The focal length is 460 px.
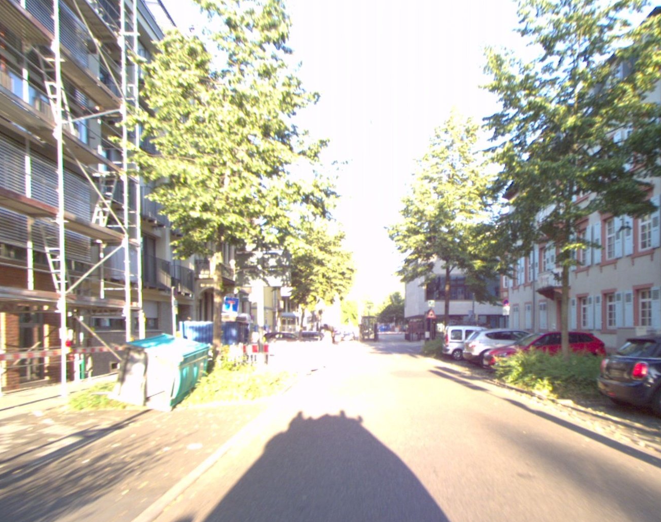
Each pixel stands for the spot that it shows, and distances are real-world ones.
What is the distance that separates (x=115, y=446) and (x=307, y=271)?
2199 cm

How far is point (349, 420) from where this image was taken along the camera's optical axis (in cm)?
831

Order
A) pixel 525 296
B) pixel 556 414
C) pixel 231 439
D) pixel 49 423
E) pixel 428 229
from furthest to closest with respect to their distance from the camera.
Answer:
pixel 525 296 > pixel 428 229 > pixel 49 423 > pixel 556 414 > pixel 231 439

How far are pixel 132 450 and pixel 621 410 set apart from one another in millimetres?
8682

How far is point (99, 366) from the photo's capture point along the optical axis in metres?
16.7

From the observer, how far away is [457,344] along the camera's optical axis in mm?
22447

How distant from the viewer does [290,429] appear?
7.78 meters

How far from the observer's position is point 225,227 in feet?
36.0

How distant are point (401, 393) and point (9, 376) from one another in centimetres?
1009

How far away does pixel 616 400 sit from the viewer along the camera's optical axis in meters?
7.46

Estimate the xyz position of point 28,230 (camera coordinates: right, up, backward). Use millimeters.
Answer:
(-7018, 599, -12183)

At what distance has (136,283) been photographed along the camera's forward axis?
18.2 meters

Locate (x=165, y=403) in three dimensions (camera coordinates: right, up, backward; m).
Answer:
(-3.14, -2.79, -9.11)

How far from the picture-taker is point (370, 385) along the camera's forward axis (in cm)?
1333

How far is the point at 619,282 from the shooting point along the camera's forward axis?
1860 cm

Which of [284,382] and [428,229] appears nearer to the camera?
[284,382]

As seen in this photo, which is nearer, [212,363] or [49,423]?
[49,423]

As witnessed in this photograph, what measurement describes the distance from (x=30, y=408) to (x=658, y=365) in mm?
12585

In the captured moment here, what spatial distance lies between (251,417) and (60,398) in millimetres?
5837

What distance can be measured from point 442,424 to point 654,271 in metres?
13.7

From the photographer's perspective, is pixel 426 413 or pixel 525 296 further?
pixel 525 296

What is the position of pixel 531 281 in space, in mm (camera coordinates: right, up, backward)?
(13167, -1314, -28968)

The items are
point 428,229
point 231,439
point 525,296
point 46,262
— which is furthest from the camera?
point 525,296
